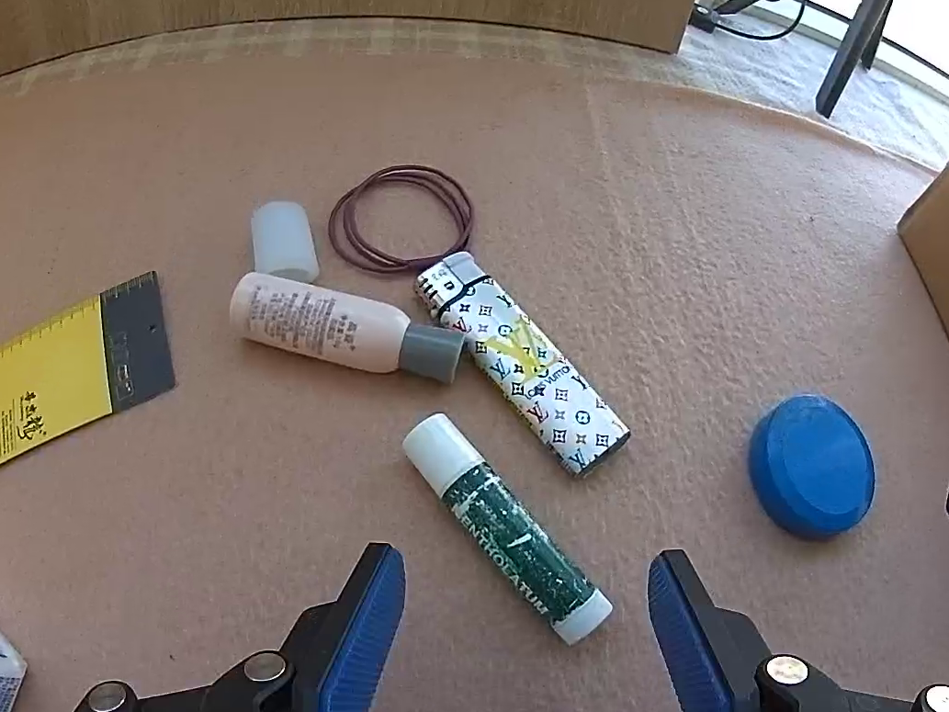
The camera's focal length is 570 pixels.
How long is it, the lip balm tube seen at (551, 583)? A rough figure will do.
7 centimetres

The blue round lid is how far from the camera? A rough figure will do.
17 centimetres

Between the lip balm tube seen at (551, 583) and the grey cap seen at (429, 351), which is further from where the shot was taken?
the grey cap

